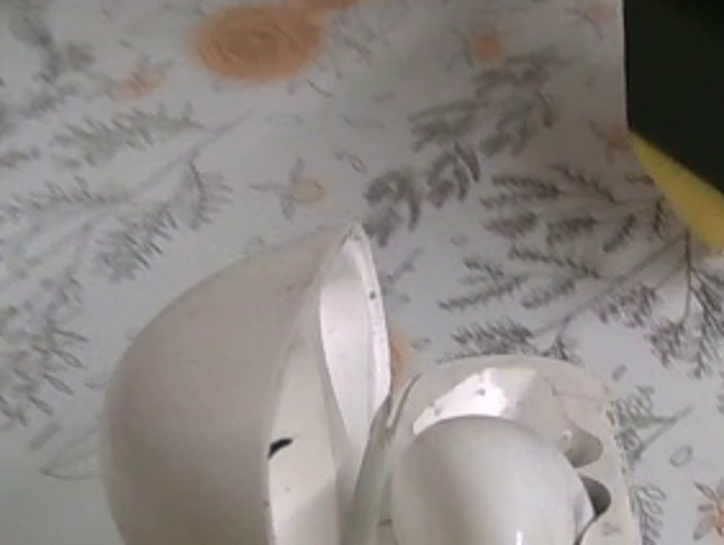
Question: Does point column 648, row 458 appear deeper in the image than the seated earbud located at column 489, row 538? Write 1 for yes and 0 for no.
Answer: 1

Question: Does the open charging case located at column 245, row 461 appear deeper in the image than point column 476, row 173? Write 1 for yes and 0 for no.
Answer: 0

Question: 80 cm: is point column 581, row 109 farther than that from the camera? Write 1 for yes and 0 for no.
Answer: 0

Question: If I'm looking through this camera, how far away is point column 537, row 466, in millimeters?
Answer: Approximately 67 mm.

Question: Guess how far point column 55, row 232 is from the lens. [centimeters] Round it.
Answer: Its depth is about 29 cm.

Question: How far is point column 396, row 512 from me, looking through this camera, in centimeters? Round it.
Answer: Point column 396, row 512 sits about 7 cm away.

